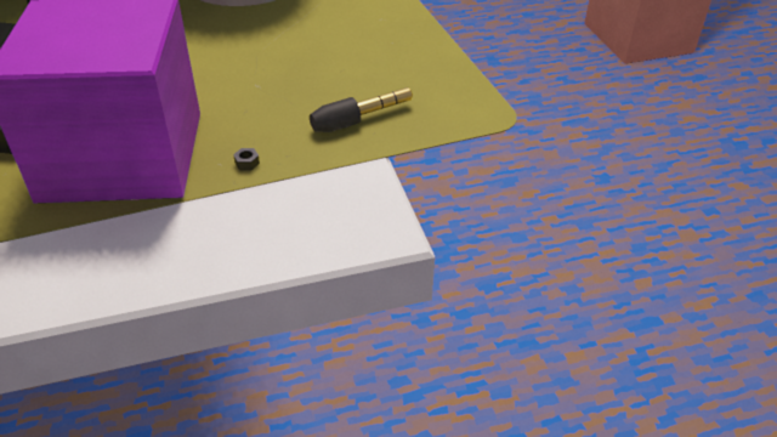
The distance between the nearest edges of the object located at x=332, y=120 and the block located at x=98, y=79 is 0.05 m.
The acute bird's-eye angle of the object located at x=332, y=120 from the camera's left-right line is 29°.
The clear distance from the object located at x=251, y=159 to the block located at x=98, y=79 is 0.02 m.
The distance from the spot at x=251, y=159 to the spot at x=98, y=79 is 0.07 m.
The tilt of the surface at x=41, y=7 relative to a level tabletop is 0°.
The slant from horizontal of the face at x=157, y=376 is 0°.
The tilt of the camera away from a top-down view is 47°.
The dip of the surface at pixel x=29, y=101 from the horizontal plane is 90°.
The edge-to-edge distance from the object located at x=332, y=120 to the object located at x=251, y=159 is 0.03 m.
